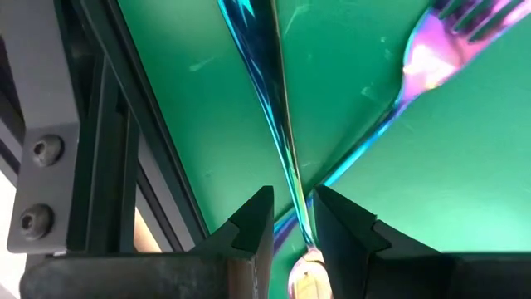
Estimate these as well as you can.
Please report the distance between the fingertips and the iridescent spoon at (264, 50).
6.0 centimetres
